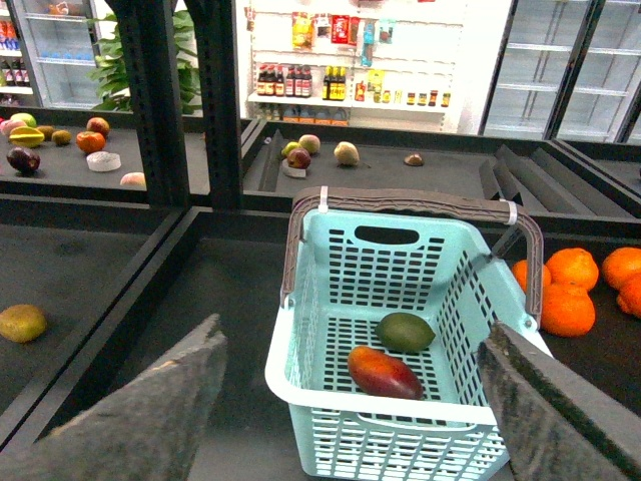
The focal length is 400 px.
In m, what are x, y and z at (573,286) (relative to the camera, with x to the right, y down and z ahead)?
(0.446, 0.070, 0.698)

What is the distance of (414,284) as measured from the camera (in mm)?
695

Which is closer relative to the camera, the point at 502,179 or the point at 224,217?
the point at 224,217

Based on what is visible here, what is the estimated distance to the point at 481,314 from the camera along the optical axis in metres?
0.54

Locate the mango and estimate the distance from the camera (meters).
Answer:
(384, 372), 0.526 meters

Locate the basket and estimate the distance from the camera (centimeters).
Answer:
(401, 332), 59.6 centimeters

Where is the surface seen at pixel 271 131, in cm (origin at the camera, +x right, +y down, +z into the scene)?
(-20.2, -48.1, 168.1)

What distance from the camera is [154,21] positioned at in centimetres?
77.3

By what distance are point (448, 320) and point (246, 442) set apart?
0.35 m

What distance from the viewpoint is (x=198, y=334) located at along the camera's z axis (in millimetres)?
91

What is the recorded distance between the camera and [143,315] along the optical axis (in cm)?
67.4

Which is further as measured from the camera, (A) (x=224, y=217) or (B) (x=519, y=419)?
(A) (x=224, y=217)

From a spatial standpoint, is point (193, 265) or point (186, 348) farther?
point (193, 265)

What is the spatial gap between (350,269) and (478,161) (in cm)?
116.0

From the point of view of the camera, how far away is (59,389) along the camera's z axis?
1.614 ft

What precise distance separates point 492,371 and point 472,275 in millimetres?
525

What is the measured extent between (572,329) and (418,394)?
0.35 meters

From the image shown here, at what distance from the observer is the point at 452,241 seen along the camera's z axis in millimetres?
648

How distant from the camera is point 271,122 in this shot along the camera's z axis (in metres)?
1.68
